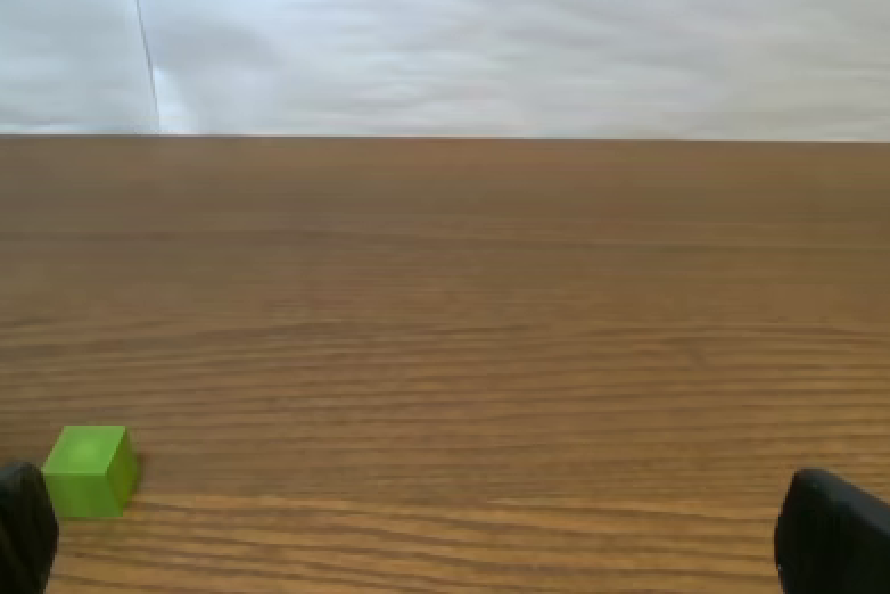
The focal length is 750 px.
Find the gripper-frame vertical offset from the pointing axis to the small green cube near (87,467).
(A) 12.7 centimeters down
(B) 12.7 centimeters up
A

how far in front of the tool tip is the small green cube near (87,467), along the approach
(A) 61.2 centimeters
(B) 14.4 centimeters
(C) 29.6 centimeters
B

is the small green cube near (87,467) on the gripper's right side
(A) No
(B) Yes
A

